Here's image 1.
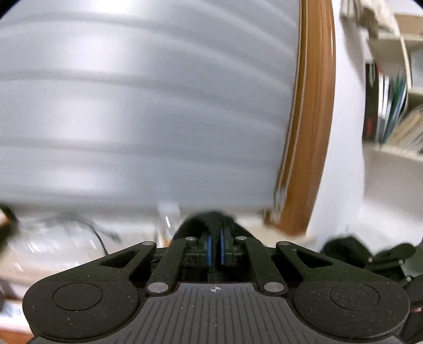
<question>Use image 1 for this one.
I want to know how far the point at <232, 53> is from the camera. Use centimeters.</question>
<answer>37.3 centimeters.</answer>
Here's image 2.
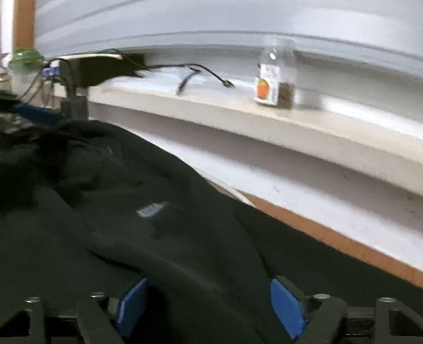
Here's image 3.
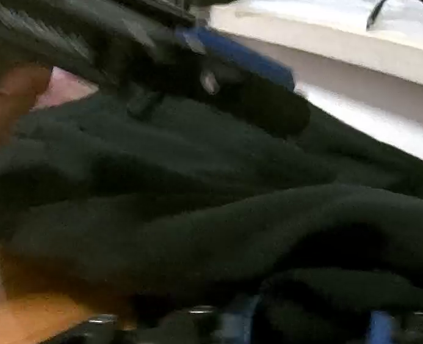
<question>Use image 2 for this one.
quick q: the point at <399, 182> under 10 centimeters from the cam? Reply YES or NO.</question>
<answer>NO.</answer>
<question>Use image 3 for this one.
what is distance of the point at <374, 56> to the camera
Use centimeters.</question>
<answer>33.4 centimeters.</answer>
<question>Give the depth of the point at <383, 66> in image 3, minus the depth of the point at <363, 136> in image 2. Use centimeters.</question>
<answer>6.0 centimeters.</answer>
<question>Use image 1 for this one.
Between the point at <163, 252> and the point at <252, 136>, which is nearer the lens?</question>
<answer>The point at <163, 252>.</answer>
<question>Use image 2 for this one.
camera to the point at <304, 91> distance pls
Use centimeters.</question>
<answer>39.5 centimeters.</answer>
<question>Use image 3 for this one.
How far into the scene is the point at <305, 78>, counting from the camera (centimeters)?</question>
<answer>46.9 centimeters.</answer>
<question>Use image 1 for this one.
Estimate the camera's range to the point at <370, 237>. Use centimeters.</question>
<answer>70.7 centimeters.</answer>
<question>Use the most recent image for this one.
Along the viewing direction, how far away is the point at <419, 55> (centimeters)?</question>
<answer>29.8 centimeters.</answer>
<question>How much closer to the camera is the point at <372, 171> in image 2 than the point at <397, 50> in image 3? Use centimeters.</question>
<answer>6.2 centimeters.</answer>
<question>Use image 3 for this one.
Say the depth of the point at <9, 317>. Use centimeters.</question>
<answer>24.4 centimeters.</answer>
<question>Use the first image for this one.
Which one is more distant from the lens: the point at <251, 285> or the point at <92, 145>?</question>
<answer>The point at <92, 145>.</answer>
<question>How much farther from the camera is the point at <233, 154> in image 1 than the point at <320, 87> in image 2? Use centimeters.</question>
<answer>6.7 centimeters.</answer>
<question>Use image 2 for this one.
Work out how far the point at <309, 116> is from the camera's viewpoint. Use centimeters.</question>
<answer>31.9 centimeters.</answer>
